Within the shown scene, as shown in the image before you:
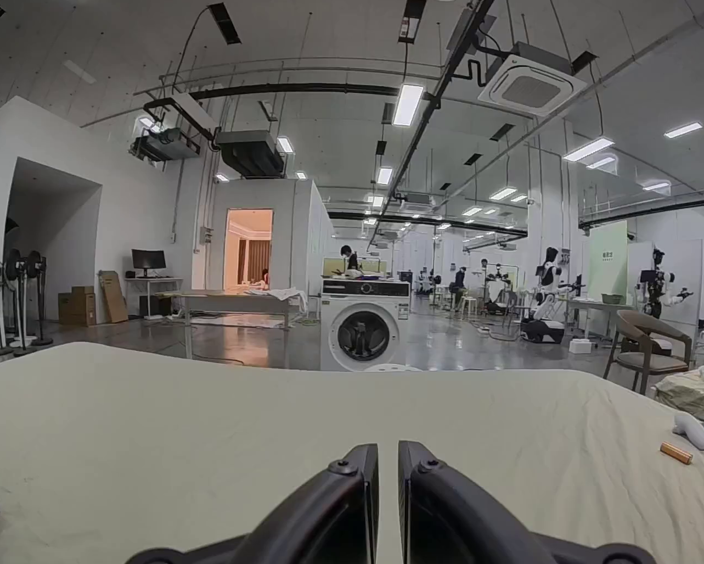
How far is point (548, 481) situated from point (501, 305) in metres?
7.63

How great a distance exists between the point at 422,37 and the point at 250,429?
6.34m

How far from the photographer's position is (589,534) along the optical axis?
0.664 ft

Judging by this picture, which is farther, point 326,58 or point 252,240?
point 252,240

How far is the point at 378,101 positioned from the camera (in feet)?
22.90

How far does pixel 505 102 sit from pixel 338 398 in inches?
166.62

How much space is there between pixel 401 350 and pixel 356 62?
5.90 m

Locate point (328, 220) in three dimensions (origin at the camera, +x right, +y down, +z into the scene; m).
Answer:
(-0.638, -1.661, 8.355)

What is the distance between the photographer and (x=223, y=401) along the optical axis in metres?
0.63

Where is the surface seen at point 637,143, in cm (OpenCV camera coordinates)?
(728.8, -397.2, 531.2)

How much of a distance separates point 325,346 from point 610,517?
6.307 ft

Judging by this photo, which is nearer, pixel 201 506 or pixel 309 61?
pixel 201 506

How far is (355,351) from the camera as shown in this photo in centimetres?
216.3

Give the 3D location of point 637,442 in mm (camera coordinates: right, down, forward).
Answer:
(539, 298, 363)

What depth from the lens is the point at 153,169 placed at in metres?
5.61

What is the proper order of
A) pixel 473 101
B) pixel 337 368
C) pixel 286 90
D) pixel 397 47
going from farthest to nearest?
pixel 473 101 → pixel 397 47 → pixel 286 90 → pixel 337 368

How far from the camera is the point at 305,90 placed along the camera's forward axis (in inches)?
170.10

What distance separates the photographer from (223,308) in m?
1.98

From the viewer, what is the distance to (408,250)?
7914 mm

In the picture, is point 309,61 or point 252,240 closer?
point 309,61

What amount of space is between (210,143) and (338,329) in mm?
6009

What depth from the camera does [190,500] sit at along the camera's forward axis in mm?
299

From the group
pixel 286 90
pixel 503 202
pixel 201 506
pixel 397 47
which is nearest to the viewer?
pixel 201 506
